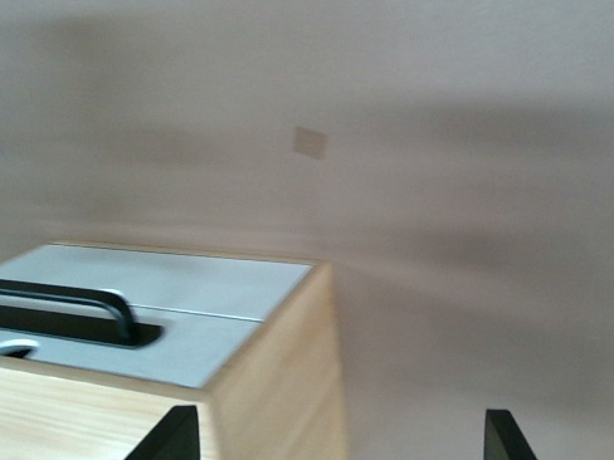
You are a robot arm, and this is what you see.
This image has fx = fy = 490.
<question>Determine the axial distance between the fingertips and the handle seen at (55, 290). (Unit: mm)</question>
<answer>203 mm.</answer>
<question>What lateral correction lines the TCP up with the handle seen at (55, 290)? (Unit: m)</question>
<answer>0.230 m left.</answer>
